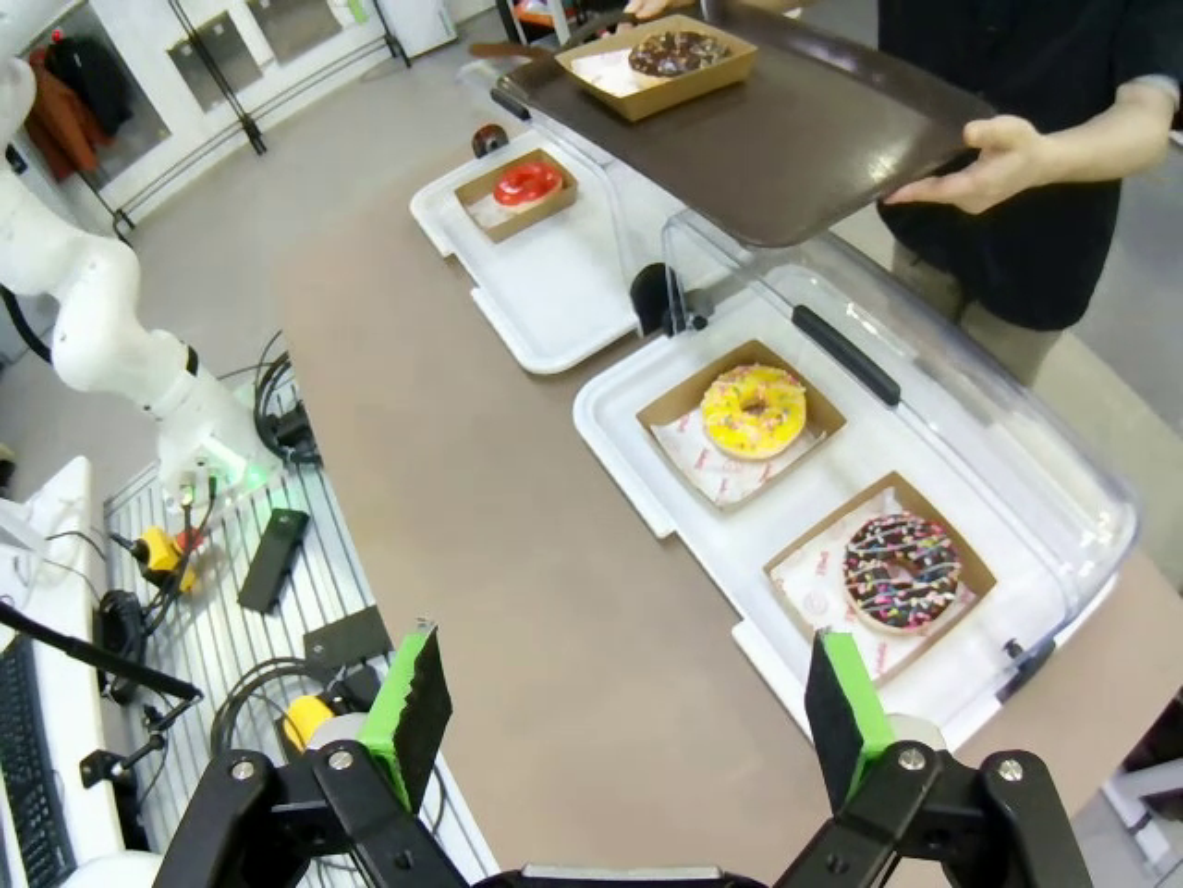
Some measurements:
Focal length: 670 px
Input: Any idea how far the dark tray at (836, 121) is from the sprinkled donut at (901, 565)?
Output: My estimate is 34.8 centimetres.
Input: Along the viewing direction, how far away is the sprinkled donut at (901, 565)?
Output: 46.9 centimetres.
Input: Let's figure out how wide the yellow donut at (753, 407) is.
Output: 9.3 centimetres wide.
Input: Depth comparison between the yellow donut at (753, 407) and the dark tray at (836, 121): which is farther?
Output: The yellow donut is the farther one.
